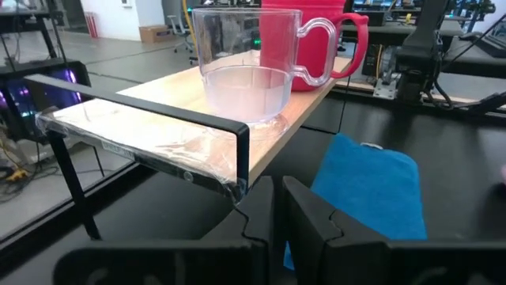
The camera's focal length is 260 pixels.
Q: lateral offset of the handle at (359, 19) from the end effector's fingertips. [millimetres] A rough figure will do. Answer in JSON. Use signs: + is right.
Answer: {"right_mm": 81}
How far is the cup at (248, 36) from the end effector fingertips? [millimetres] A rough figure will do. Answer in JSON.
Answer: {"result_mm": 92}
How much approach distance remains between the fingertips and the handle at (359, 19)? [millimetres] A rough figure will do. Answer in JSON.
Answer: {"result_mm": 152}
wrist view, fingers at the handle at (359, 19), up or down? Answer in JSON.
Answer: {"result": "up"}
